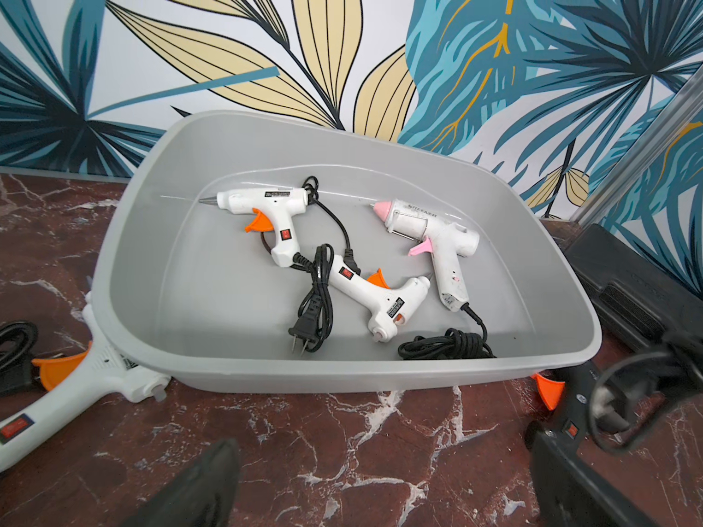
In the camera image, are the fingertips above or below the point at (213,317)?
below
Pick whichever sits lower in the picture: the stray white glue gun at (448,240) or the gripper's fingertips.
the gripper's fingertips
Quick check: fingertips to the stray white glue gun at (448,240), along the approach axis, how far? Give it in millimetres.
354 millimetres
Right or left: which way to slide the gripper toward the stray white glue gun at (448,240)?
right
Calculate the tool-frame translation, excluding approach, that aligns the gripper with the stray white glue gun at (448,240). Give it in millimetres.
92 millimetres to the right, 72 millimetres down
